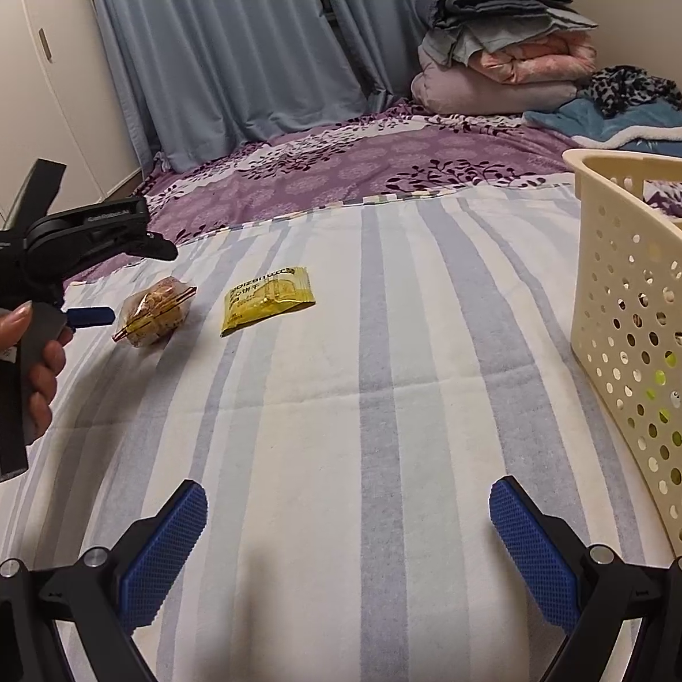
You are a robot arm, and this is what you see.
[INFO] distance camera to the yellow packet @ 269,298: 25.1 cm
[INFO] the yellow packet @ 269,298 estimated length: 7.1 cm
